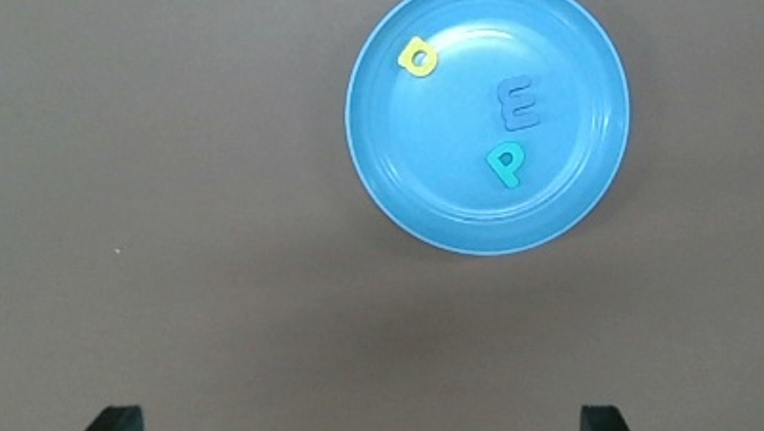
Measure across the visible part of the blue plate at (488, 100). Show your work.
True size ~ 19.6 cm
Edges: (347, 114), (627, 114)
Size in the image = 627 - 347 = 280 px
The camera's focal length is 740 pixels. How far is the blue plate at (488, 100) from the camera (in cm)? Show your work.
Depth = focal length * true size / size in the image = 740 * 19.6 / 280 = 51.8 cm
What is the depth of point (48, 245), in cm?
55.7
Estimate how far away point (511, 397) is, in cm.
56.3
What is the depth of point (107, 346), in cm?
56.6
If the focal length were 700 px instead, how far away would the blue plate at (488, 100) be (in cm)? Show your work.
Depth = focal length * true size / size in the image = 700 * 19.6 / 280 = 49.0 cm
